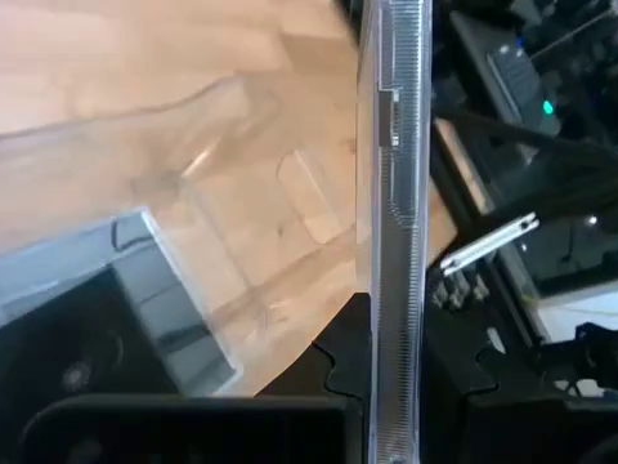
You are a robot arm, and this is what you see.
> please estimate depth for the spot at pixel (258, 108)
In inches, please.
16.6 inches.
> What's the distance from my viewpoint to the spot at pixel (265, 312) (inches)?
13.4 inches.
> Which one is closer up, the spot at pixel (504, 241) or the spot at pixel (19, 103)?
The spot at pixel (19, 103).
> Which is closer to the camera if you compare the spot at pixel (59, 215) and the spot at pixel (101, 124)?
The spot at pixel (59, 215).
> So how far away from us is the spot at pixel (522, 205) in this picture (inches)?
23.0 inches.
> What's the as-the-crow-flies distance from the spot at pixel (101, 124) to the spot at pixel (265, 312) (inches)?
7.2 inches.
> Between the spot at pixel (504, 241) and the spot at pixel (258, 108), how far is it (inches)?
15.2 inches.
